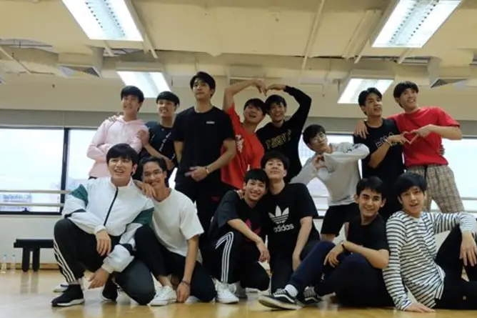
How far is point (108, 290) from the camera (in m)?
3.616
